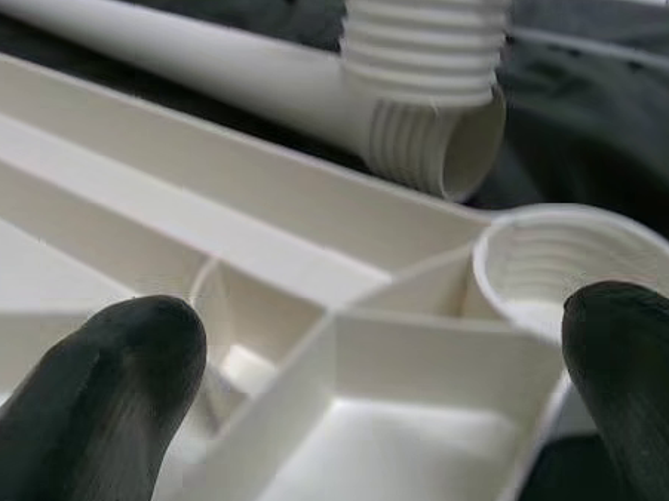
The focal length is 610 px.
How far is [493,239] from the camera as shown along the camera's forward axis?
19.0 cm

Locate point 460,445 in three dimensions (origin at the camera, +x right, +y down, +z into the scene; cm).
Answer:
(3.5, 5.4, 16.6)

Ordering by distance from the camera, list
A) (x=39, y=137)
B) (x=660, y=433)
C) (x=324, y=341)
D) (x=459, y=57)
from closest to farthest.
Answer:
1. (x=660, y=433)
2. (x=324, y=341)
3. (x=459, y=57)
4. (x=39, y=137)

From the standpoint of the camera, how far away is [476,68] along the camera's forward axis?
0.721 ft

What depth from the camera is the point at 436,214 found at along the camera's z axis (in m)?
0.208

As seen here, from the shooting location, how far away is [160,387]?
0.085 m

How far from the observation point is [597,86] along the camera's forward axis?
402 millimetres

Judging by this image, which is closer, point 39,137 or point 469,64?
point 469,64

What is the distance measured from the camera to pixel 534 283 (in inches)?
7.87

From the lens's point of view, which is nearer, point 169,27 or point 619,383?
point 619,383

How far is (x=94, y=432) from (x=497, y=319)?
0.131 m

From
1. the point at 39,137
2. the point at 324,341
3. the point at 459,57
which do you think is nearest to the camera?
the point at 324,341

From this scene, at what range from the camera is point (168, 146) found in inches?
10.29

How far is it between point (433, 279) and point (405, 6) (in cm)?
9.6

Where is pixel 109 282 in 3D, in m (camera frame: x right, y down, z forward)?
(-0.087, 0.012, 0.232)

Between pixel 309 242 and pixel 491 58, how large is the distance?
0.097 metres

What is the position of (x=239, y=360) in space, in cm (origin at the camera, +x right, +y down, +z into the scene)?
(-3.1, 3.6, 19.5)

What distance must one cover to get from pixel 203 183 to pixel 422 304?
11.6 centimetres

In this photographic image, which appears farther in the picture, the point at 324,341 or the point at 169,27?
the point at 169,27

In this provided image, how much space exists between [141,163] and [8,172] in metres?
0.054

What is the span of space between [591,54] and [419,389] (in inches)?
14.65

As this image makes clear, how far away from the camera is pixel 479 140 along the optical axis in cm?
25.5

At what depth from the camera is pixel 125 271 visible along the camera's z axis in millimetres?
226
